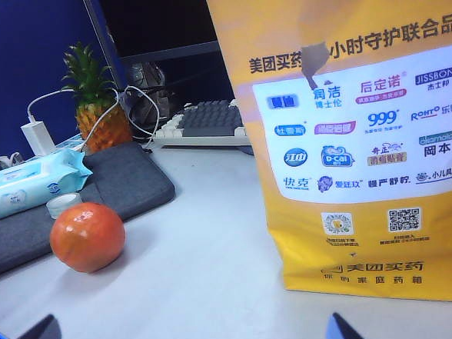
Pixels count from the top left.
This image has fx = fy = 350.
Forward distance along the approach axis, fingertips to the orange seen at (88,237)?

I'd say 0.224 m.

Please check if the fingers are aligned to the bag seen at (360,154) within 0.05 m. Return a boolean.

False

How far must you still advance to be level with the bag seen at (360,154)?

0.129 m.

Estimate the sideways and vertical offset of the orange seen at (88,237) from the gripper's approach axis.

Move 0.144 m to the left and 0.164 m down.

